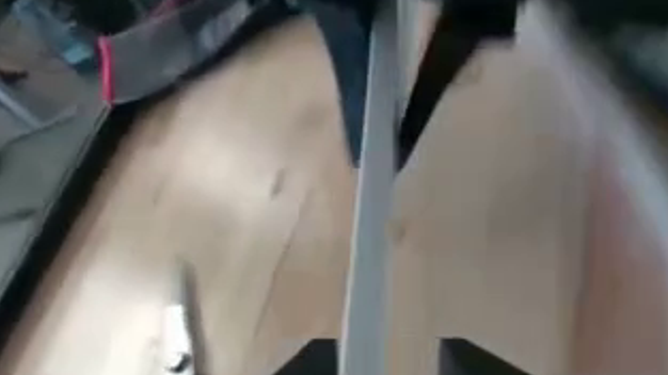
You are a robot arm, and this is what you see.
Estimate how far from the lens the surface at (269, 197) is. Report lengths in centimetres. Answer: 39.0 centimetres
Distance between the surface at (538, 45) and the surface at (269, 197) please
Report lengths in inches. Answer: 6.3 inches
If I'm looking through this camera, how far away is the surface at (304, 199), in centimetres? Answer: 36.9 centimetres
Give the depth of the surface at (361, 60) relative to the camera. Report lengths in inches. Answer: 10.5 inches
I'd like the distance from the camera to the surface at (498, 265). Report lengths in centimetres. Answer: 26.7 centimetres
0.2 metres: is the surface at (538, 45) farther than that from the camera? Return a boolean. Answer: true
